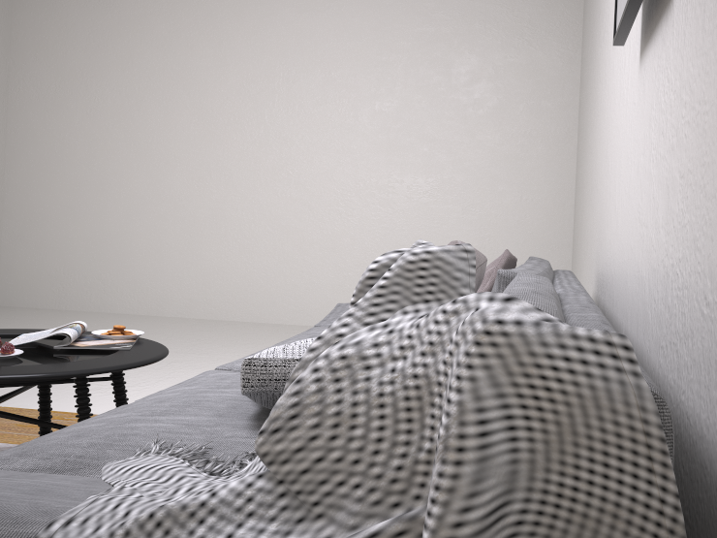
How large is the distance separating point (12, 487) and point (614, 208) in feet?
6.82

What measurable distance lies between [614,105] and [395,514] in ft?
7.73

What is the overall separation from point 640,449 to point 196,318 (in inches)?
275

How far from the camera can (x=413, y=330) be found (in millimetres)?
985

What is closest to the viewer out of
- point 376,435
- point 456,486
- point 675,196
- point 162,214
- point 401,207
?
point 456,486

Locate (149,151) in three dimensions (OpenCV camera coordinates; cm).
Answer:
(-183, -103, 764)

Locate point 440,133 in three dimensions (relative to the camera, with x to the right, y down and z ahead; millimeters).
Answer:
(681, -1130, 7081)

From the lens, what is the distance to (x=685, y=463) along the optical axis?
124 cm

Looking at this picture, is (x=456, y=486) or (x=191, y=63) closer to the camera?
(x=456, y=486)

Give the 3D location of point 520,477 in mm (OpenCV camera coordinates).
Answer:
(161, 206, 851)

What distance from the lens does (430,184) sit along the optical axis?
7116mm

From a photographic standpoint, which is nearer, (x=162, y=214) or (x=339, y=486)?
(x=339, y=486)

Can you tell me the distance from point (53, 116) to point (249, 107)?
183 centimetres

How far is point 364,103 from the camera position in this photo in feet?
23.7

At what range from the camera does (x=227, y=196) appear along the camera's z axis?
7.50 metres

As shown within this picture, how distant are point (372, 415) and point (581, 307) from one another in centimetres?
93

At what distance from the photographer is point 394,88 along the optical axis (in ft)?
23.4

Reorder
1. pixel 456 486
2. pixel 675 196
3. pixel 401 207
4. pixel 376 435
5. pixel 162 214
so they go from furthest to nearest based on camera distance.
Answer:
pixel 162 214
pixel 401 207
pixel 675 196
pixel 376 435
pixel 456 486

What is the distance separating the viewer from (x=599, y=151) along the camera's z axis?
3737mm

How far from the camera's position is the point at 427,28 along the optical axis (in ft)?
23.2

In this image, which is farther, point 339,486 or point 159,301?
point 159,301

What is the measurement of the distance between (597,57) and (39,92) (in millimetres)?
5448

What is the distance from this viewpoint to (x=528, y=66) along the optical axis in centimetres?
690
